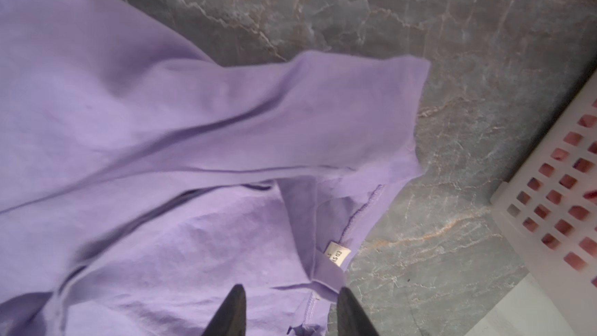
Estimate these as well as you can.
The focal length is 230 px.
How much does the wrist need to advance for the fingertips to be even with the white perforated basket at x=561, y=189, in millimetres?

57 mm.

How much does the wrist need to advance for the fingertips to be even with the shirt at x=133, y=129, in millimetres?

29 mm.

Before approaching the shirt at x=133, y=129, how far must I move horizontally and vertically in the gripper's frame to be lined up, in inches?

2.6 in to the left, 2.3 in up.

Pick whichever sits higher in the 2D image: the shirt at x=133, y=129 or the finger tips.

The shirt at x=133, y=129.

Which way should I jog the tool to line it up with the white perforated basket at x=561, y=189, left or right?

Right.

